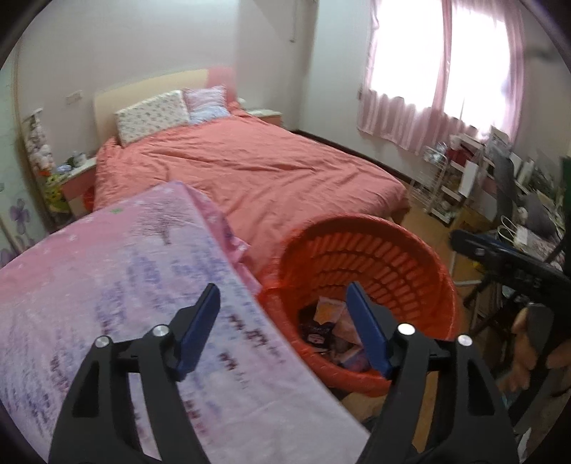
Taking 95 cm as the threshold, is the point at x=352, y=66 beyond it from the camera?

yes

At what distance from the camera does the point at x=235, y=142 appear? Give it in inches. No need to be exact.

about 53 in

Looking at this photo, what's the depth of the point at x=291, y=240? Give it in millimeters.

about 303 mm

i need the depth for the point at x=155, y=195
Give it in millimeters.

about 363 mm

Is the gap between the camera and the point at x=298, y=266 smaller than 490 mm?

yes

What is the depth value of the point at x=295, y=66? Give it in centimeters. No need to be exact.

about 232 cm

